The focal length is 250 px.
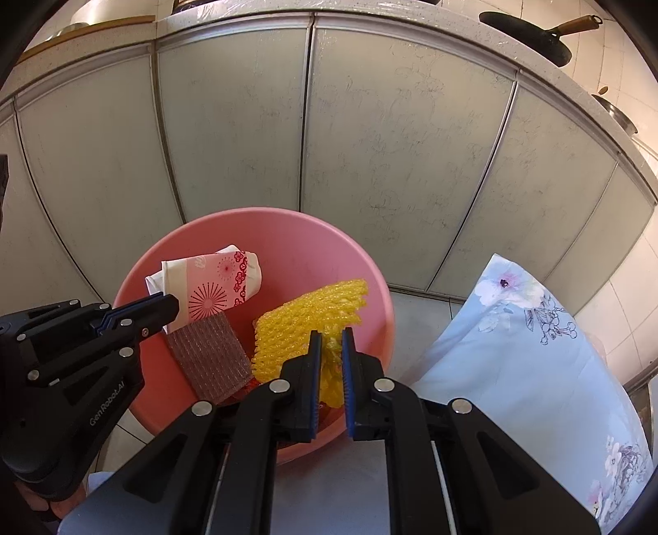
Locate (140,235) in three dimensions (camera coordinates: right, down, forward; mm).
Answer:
(-490, -94, 512)

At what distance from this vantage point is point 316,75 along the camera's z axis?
36.6 cm

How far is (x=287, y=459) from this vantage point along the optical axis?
0.10 meters

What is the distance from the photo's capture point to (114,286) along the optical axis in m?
0.44

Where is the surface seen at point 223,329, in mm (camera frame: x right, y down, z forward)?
(-124, 67, 272)

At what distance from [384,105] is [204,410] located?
505 mm

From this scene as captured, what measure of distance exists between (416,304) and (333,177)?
47.3cm

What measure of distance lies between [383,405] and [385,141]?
1.614 ft

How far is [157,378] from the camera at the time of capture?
176 millimetres

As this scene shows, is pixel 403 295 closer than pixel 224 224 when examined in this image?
No

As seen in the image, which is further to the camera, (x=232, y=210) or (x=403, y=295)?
(x=403, y=295)

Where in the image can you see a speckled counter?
(370, 21)

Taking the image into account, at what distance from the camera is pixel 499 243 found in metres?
0.56

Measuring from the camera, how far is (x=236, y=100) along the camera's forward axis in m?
0.41

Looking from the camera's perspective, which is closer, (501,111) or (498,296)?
(498,296)

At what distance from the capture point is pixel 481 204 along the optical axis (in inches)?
19.62

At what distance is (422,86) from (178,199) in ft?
2.27

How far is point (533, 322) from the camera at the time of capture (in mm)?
181
